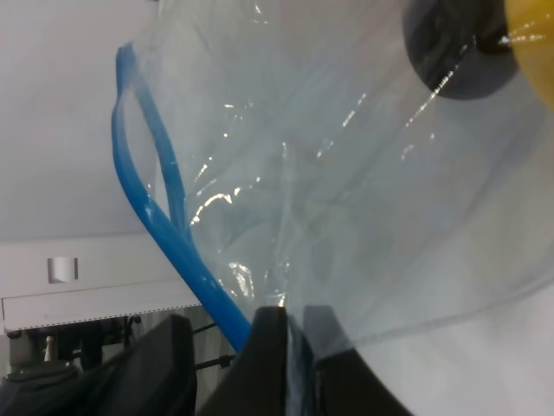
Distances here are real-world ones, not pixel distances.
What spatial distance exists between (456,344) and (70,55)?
28.98 inches

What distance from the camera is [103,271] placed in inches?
65.11

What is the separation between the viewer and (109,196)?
3.375 feet

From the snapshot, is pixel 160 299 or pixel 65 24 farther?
pixel 160 299

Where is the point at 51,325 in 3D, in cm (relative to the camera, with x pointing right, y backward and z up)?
(-70.3, -165.7, -35.9)

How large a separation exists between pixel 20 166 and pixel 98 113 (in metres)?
0.179

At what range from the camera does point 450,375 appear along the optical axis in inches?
9.10

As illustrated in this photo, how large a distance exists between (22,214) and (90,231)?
0.137 m

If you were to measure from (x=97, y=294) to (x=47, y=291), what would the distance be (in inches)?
5.80

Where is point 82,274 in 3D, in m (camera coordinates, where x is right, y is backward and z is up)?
(-0.598, -1.633, -0.196)

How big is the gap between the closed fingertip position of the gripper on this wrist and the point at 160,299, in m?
1.716

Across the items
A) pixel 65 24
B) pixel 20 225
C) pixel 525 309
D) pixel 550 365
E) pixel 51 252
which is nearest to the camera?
pixel 550 365

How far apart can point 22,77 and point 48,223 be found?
35.6 cm

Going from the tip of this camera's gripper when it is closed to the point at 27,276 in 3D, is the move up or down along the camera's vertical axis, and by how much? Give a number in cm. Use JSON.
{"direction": "down", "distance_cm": 16.2}

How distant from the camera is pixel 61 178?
38.12 inches

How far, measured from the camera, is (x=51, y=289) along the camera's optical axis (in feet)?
5.296

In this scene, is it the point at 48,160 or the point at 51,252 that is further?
the point at 51,252

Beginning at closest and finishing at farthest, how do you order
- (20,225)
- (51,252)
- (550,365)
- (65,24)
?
(550,365) < (65,24) < (20,225) < (51,252)

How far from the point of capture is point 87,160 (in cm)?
95.2

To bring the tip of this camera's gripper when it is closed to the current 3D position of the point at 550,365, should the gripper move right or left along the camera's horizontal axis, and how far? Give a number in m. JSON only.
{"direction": "right", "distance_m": 0.043}

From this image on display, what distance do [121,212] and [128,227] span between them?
5.6 centimetres

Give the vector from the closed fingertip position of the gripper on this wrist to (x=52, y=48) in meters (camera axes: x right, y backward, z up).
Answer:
(-0.329, -0.647, 0.268)

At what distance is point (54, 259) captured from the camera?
1.577 meters

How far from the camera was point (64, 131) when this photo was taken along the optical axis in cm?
89.1

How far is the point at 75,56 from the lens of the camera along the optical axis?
0.788 metres

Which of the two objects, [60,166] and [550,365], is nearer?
[550,365]

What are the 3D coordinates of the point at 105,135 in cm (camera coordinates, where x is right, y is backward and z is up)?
(-29.7, -91.7, 13.2)
